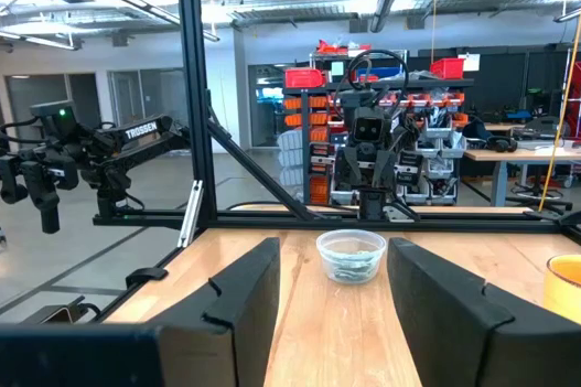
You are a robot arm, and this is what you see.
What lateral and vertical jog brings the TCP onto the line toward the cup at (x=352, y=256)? right: 63 mm / down: 204 mm
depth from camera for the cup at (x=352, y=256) 496 mm
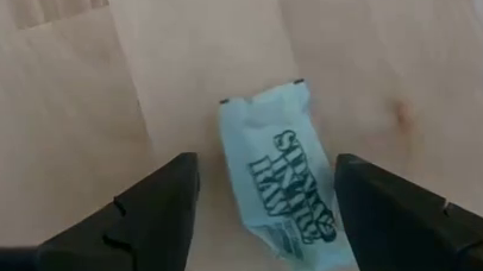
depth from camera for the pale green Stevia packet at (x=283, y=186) 100 mm
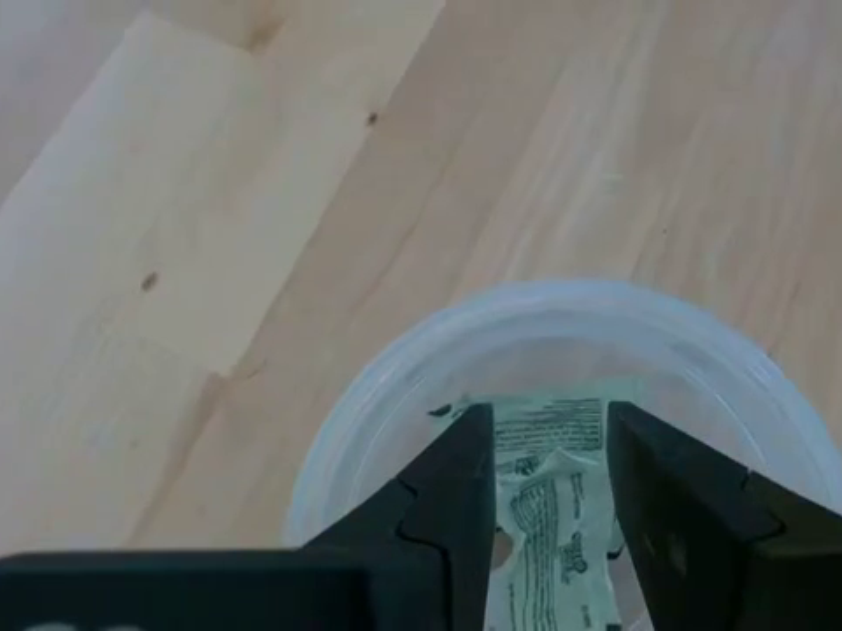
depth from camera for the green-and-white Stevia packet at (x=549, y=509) 139 mm
